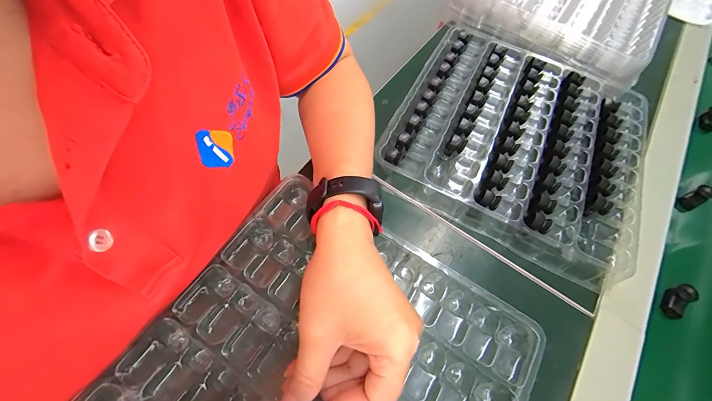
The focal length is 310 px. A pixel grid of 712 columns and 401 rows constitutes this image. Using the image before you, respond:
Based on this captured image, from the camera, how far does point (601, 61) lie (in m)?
0.387

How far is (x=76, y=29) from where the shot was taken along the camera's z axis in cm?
11.6

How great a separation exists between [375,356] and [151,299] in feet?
0.469

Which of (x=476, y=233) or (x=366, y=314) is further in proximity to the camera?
(x=476, y=233)

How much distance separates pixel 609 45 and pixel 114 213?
1.714 ft

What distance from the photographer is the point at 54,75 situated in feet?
0.393

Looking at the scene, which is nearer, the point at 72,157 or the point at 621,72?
the point at 72,157

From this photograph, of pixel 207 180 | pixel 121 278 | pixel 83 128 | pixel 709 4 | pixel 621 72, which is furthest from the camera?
pixel 709 4

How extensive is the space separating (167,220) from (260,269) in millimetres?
94

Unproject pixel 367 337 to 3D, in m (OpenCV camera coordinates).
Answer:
(0.006, 0.077, 0.173)

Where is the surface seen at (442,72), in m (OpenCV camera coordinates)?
(0.103, -0.152, 0.369)

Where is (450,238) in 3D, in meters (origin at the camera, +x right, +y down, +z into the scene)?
(0.095, 0.038, 0.309)

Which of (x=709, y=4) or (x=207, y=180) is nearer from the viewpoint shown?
(x=207, y=180)

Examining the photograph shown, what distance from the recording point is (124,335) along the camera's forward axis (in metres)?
0.189

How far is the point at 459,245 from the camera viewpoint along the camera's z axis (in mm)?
306

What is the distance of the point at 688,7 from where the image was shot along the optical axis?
524 mm

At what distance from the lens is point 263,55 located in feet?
0.739

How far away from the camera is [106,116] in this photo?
125mm

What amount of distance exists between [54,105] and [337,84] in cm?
20.4

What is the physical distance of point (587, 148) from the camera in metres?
0.325

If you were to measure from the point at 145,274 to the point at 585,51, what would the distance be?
0.520 meters

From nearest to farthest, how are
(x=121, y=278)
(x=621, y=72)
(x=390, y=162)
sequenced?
1. (x=121, y=278)
2. (x=390, y=162)
3. (x=621, y=72)

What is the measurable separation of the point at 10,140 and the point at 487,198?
1.030ft
